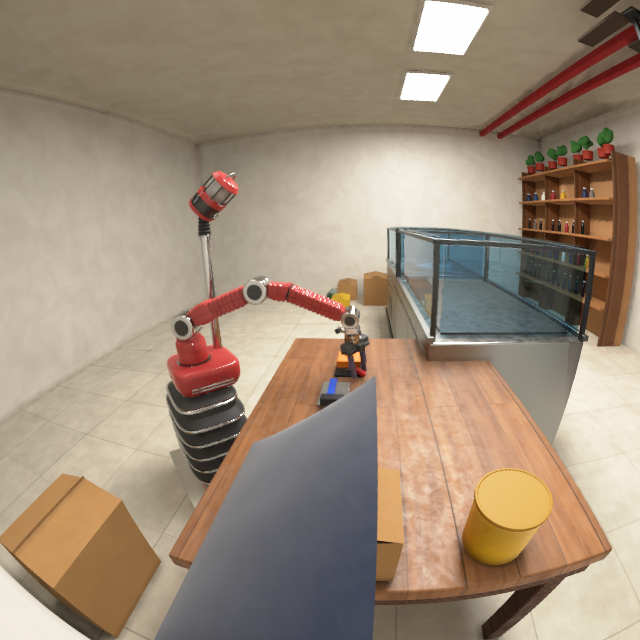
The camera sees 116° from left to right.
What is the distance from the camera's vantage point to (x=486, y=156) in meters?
5.138

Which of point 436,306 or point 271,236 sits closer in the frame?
point 436,306

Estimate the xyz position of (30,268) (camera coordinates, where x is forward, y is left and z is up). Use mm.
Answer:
(2411, 3164, 563)

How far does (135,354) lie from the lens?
3.677 metres

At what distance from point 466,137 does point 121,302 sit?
679.8cm

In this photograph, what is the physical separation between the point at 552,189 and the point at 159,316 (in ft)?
23.905

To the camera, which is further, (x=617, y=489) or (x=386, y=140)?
(x=386, y=140)

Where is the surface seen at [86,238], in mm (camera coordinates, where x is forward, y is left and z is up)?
(3253, 3037, 1060)

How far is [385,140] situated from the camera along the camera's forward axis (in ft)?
17.643

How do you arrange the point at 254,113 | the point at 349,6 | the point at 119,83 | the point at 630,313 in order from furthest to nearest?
the point at 254,113, the point at 630,313, the point at 119,83, the point at 349,6

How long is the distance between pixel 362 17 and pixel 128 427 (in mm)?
4123

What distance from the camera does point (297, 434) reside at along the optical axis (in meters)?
0.805

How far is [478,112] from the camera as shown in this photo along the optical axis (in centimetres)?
408.6

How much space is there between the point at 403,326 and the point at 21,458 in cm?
344.5

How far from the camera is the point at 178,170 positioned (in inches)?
206.29

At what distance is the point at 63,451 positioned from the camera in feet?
5.790

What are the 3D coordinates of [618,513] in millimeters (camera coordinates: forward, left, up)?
(991, -1725, -1118)

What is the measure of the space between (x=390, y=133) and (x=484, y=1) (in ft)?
13.332

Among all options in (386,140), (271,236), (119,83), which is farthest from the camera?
(271,236)

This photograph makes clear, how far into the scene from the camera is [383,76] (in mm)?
3204

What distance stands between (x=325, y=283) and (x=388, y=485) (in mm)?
5933

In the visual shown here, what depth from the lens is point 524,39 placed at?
1754 mm

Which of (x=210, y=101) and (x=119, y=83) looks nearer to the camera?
(x=119, y=83)
